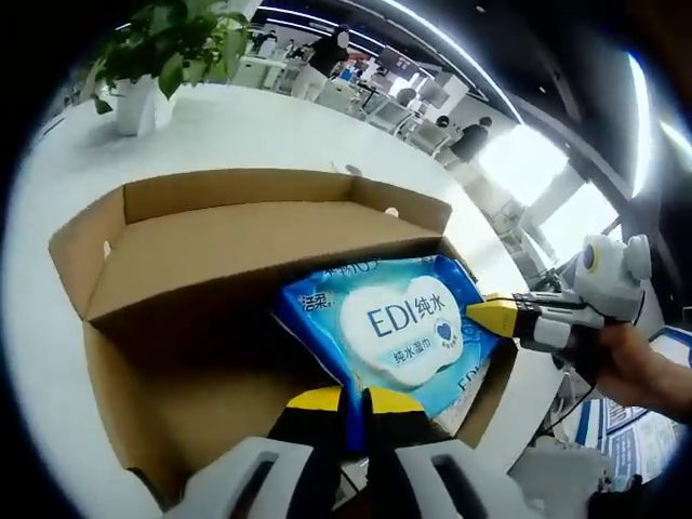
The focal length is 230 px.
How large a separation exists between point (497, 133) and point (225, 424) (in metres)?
5.579

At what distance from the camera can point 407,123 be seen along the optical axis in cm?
244.3

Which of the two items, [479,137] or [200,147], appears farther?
[479,137]

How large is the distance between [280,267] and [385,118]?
106.62 inches

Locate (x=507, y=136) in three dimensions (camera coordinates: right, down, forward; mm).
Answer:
(3162, -3019, 3252)

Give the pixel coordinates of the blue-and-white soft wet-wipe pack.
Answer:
[398, 324]

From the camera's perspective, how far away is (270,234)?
5.64 inches

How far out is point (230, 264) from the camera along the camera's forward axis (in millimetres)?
100

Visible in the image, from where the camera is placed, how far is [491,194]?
3.540m

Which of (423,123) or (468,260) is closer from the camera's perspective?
(468,260)

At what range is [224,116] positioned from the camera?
1.141ft

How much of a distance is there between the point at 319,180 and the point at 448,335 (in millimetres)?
230

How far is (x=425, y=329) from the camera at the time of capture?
0.491 ft

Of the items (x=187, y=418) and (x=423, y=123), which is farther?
(x=423, y=123)

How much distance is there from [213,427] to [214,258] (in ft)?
0.376

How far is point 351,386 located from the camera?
0.331ft

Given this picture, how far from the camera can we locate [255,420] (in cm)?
12.8

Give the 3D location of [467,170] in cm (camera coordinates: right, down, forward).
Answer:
(188.7, -188.1, 320.4)

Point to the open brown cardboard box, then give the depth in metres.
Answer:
[195,254], 0.102 metres
